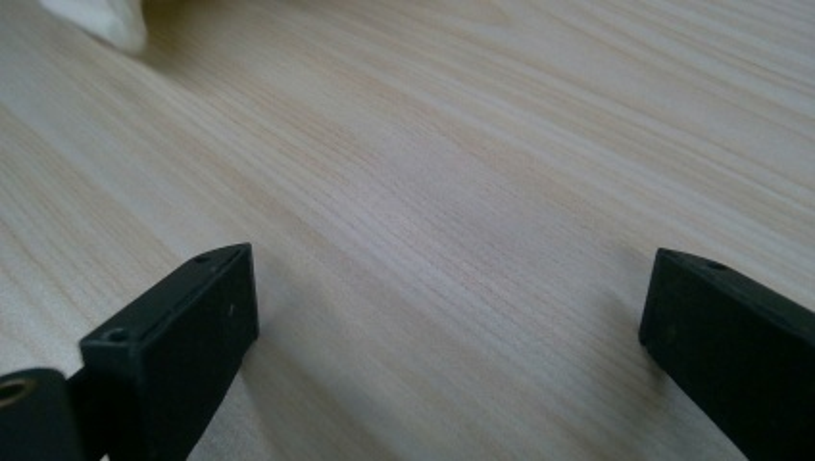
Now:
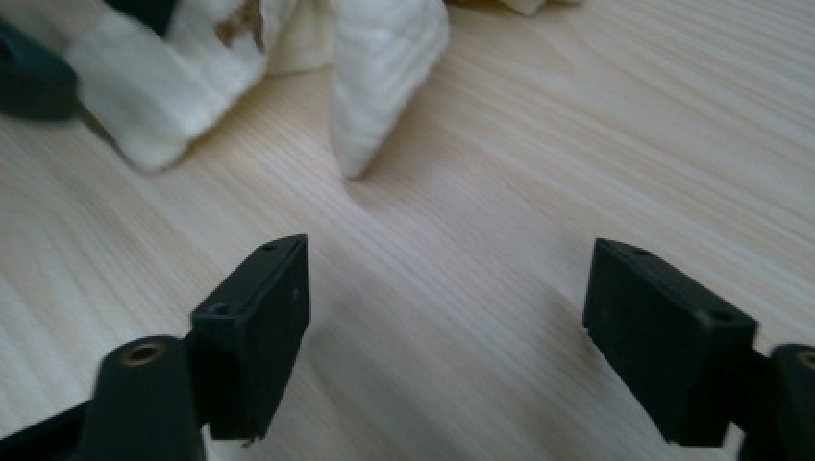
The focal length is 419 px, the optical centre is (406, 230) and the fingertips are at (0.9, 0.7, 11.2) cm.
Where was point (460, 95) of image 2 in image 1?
[385, 43]
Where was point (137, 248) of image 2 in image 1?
[47, 202]
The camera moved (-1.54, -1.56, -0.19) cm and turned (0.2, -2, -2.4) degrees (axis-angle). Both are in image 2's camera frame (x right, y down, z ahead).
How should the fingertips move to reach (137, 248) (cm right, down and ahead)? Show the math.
Same point in image 1: (47, 202)
Lens distortion: small
Without the rotation = (47, 202) rotated by (-0.2, 2, 2.4) degrees = (73, 190)
Disparity in x = 73 - 137 = -64 px
Pixels from centre = 73 - 406 = -333 px
Depth = (focal length * move right - pixels from centre * move ahead) / disparity = (419 * (-1.54) - (-333) * (-0.19)) / (-64) = (-645.26 - 63.27) / (-64) = -708.53 / (-64) = 11.1 cm
Right of the camera = (x - centre x) * depth / focal length = (137 - 406) * 11.1 / 419 = -7.1 cm
Down from the camera = (y - centre y) * depth / focal length = (248 - 230) * 11.1 / 419 = 0.5 cm
From the fingertips = (right, down, depth) - fingertips = (-7.1, 0.5, 11.1) - (0.9, 0.7, 11.2) = (-8.0, -0.2, -0.1) cm
Would closing now pinch that exact spot? no
